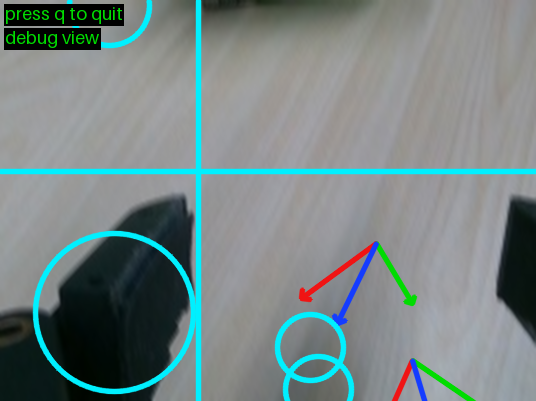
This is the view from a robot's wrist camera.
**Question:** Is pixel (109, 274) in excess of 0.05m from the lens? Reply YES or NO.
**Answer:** YES

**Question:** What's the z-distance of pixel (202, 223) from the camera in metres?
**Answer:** Around 0.166m

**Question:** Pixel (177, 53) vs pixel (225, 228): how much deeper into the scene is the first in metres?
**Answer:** Around 0.041m

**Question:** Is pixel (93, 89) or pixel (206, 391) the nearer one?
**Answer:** Pixel (206, 391)

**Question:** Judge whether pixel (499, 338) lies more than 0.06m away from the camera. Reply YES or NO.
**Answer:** YES

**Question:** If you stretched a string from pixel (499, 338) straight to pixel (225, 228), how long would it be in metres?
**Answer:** Around 0.098m

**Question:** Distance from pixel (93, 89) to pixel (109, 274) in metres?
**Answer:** Around 0.141m

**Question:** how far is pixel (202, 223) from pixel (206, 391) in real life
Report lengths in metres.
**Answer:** Around 0.055m

